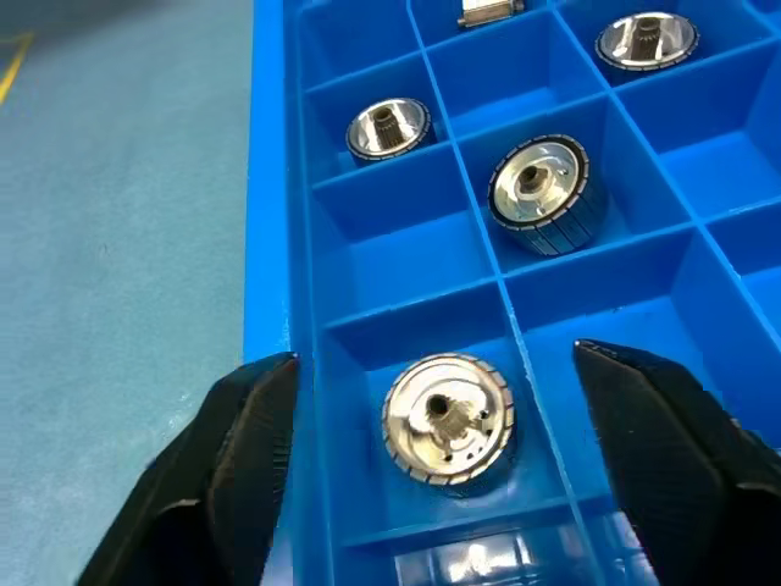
> What's the roller near (449, 420)'s width in centimeters? Digits only.
3.5
> What's the depth to the roller near (449, 420) in centimeters? Digits only.
12.8
